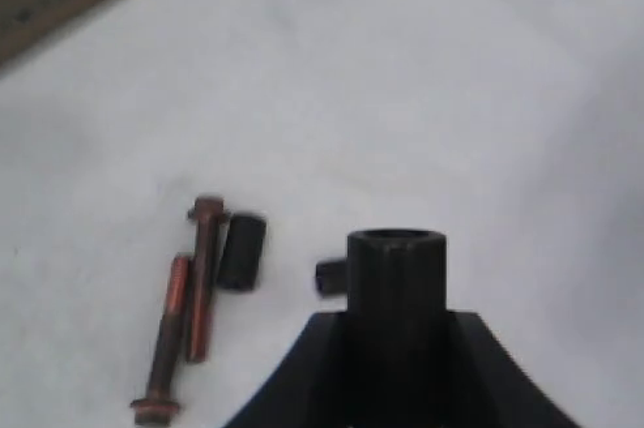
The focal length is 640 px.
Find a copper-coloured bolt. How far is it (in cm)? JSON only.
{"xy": [208, 214], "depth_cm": 31.0}
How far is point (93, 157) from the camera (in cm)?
32.0
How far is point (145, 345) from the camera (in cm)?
29.2
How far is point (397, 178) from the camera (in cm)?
36.2
